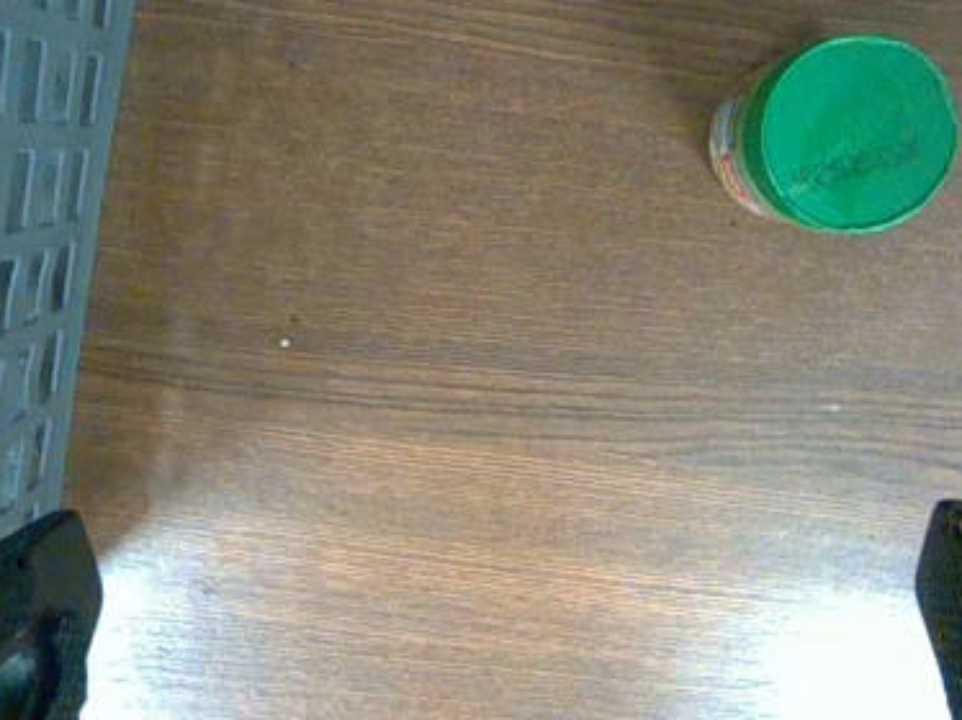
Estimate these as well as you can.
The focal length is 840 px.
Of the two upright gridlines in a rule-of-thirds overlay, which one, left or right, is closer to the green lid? Right.
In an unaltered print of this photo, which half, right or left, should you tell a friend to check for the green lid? Right.
